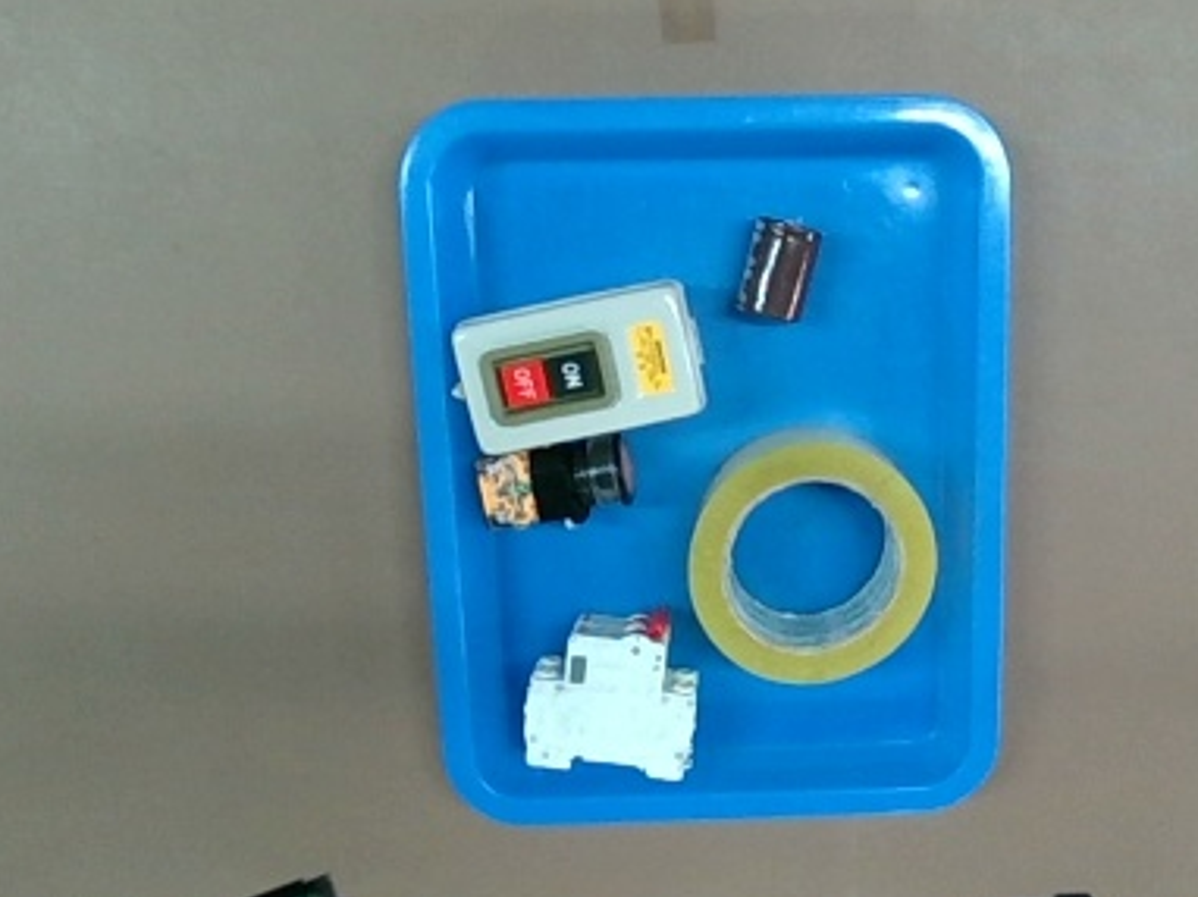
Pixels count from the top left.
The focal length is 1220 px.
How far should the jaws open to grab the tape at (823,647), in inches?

About 4 in

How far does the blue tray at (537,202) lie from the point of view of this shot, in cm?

About 55 cm

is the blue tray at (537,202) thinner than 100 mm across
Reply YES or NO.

NO

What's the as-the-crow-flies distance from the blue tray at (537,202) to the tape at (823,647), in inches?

About 9 in

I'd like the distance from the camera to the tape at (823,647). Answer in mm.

About 558 mm

